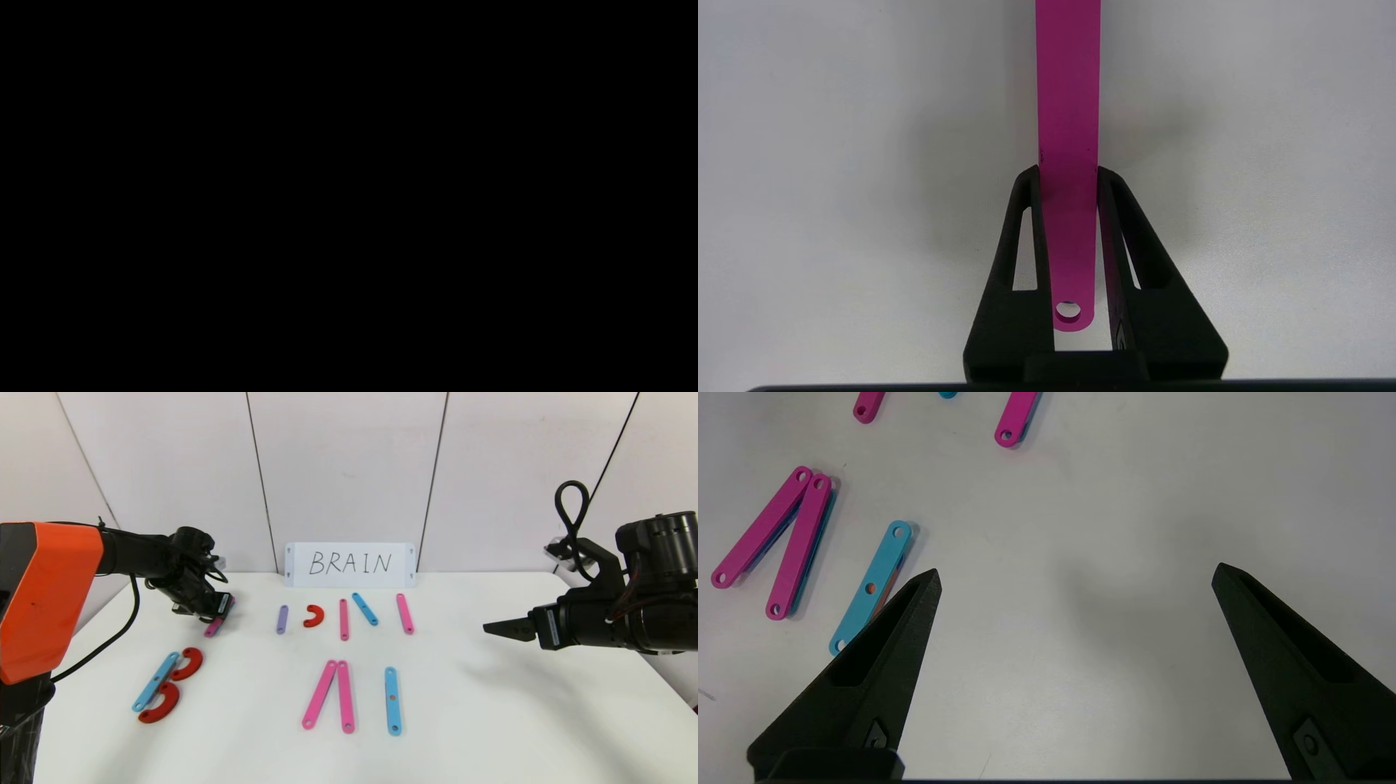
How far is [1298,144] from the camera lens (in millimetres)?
125

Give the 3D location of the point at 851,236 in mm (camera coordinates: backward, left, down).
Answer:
(-142, 78, 17)

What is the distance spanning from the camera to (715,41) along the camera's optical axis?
126 mm

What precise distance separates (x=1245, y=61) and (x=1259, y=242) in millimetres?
67

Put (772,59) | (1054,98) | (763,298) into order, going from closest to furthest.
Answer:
(1054,98)
(772,59)
(763,298)

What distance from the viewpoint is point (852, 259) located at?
0.477 feet

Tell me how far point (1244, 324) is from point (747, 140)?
0.21 meters

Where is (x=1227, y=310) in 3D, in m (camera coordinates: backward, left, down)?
(-0.143, -0.075, 0.048)

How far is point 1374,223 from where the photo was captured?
132mm

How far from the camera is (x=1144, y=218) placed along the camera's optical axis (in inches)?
3.88

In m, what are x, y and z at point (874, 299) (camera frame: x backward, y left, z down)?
(-0.149, 0.072, 0.046)

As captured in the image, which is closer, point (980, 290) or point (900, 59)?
point (900, 59)

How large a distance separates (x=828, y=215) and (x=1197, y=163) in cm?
14.4

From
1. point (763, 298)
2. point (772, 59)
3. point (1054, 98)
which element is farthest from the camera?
point (763, 298)

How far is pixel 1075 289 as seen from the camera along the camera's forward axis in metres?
0.13

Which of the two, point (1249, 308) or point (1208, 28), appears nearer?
point (1208, 28)

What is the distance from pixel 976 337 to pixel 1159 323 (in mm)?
37

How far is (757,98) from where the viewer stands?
13.1 centimetres

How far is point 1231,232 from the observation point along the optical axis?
135 millimetres

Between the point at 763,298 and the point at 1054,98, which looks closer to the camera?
the point at 1054,98

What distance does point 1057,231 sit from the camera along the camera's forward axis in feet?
0.39

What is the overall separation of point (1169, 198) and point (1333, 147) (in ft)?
0.20

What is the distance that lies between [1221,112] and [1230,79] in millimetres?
12
